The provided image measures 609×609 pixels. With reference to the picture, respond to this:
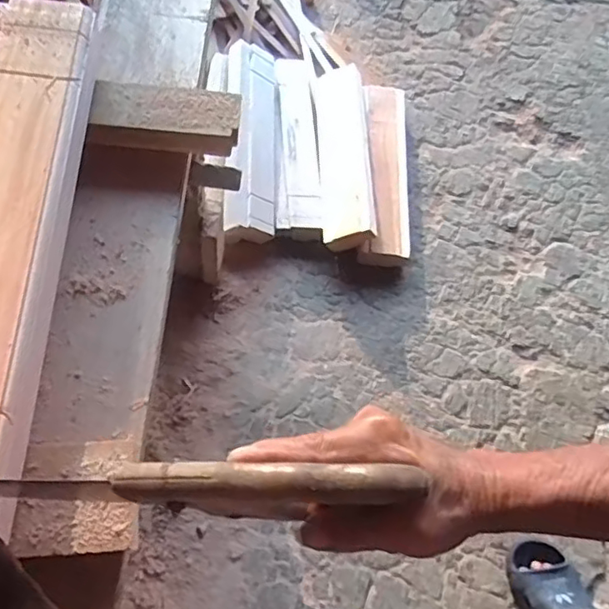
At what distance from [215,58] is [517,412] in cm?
107.0

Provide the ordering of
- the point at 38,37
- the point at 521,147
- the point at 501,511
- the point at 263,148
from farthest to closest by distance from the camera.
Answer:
the point at 521,147 > the point at 263,148 > the point at 38,37 > the point at 501,511

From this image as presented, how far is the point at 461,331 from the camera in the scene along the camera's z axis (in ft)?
4.480

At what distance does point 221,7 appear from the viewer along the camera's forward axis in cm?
152.7

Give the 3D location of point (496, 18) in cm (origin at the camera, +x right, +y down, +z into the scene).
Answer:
(55.6, -83.5, 179.0)

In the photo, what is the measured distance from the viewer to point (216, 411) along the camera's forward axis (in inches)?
48.13

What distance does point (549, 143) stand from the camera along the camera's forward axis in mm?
1619

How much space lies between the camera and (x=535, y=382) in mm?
1332

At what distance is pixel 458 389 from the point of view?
1308mm

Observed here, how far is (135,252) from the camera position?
58.5cm

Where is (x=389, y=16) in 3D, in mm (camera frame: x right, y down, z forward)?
(239, -827, 1742)

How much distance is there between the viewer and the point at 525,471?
1.247 ft

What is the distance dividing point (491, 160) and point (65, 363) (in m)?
1.306

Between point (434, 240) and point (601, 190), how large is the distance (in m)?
0.472

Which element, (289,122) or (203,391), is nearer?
(203,391)

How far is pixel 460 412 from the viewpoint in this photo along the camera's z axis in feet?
4.230

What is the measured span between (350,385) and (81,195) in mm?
813

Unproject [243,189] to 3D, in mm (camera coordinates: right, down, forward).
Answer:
(-133, -248, 1308)

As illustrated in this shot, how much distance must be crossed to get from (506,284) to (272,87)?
2.322 feet

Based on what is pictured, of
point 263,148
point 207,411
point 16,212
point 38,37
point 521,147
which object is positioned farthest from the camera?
point 521,147

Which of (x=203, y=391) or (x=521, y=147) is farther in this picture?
(x=521, y=147)

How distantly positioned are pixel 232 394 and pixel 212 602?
370 millimetres

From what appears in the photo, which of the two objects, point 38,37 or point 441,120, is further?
point 441,120
